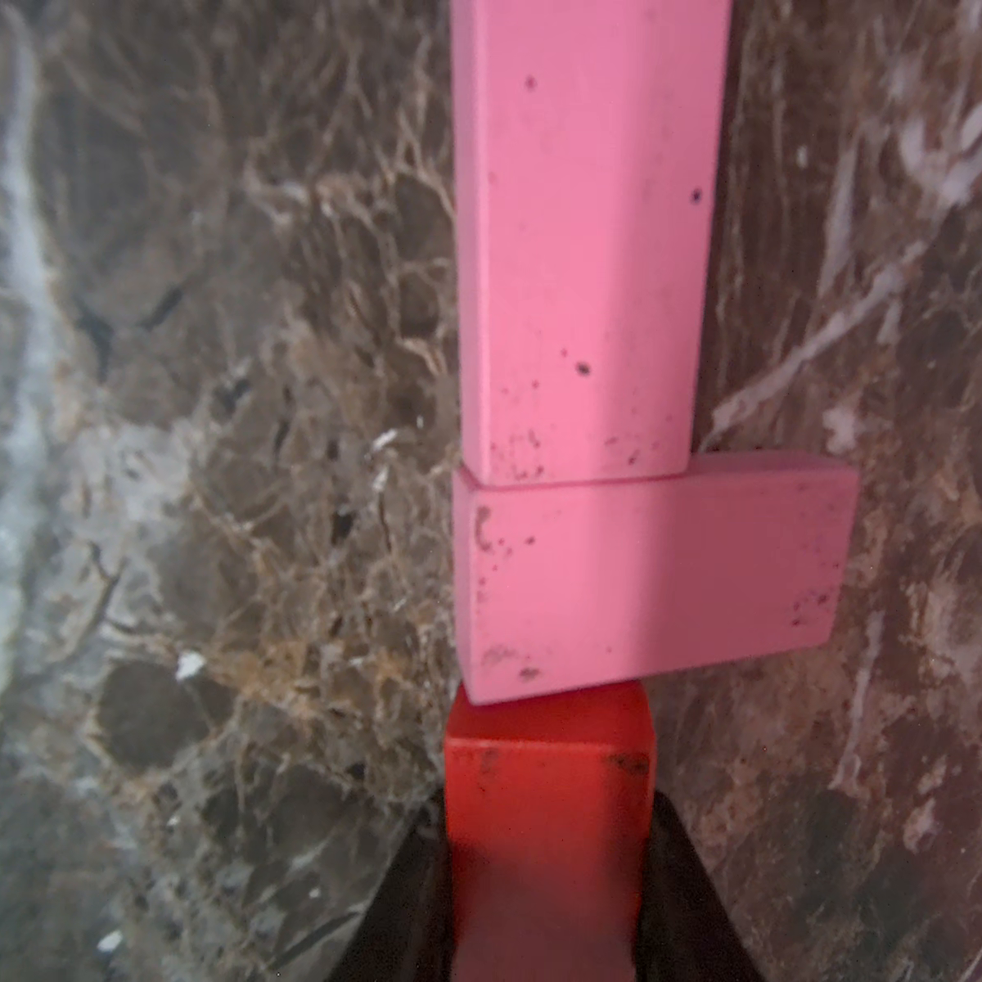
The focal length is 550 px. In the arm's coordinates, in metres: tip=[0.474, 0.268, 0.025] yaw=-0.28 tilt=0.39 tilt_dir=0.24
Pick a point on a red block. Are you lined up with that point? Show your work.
Red block: at (550, 763)
Where the gripper would land: (540, 818)
Offset right in the image ≈ -0.003 m
Offset up in the image ≈ 0.023 m
Image right, in the arm's axes = (cos(yaw), sin(yaw)) = (cos(-0.28), sin(-0.28)) = (0.961, -0.276)
Image up, in the arm's axes = (-sin(yaw), cos(yaw)) = (0.276, 0.961)
Move = offset right × image right + offset up × image up = -0.003 × (0.961, -0.276) + 0.023 × (0.276, 0.961) = (0.003, 0.023) m
New position = tip + move = (0.474, 0.268) + (0.003, 0.023) = (0.477, 0.291) m
Length of the move = √(0.003² + 0.023²) = 0.023 m
Lined up (within 0.02 m)? 0.023 ≥ 0.02, so no
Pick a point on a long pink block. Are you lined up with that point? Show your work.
Long pink block: at (593, 237)
Where the gripper would land: (540, 818)
Offset right in the image ≈ 0.003 m
Offset up in the image ≈ 0.085 m
Image right, in the arm's axes = (cos(yaw), sin(yaw)) = (cos(-0.28), sin(-0.28)) = (0.961, -0.276)
Image up, in the arm's axes = (-sin(yaw), cos(yaw)) = (0.276, 0.961)
Move = offset right × image right + offset up × image up = 0.003 × (0.961, -0.276) + 0.085 × (0.276, 0.961) = (0.026, 0.081) m
New position = tip + move = (0.474, 0.268) + (0.026, 0.081) = (0.500, 0.349) m
Length of the move = √(0.026² + 0.081²) = 0.085 m
Lined up (within 0.02 m)? 0.085 ≥ 0.02, so no
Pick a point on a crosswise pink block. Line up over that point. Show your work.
Crosswise pink block: at (652, 578)
Where the gripper would land: (540, 818)
Offset right in the image ≈ 0.014 m
Offset up in the image ≈ 0.043 m
Image right, in the arm's axes = (cos(yaw), sin(yaw)) = (cos(-0.28), sin(-0.28)) = (0.961, -0.276)
Image up, in the arm's axes = (-sin(yaw), cos(yaw)) = (0.276, 0.961)
Move = offset right × image right + offset up × image up = 0.014 × (0.961, -0.276) + 0.043 × (0.276, 0.961) = (0.025, 0.037) m
New position = tip + move = (0.474, 0.268) + (0.025, 0.037) = (0.499, 0.305) m
Length of the move = √(0.025² + 0.037²) = 0.045 m
Lined up to begin with (within 0.02 m)? 0.045 ≥ 0.02, so no
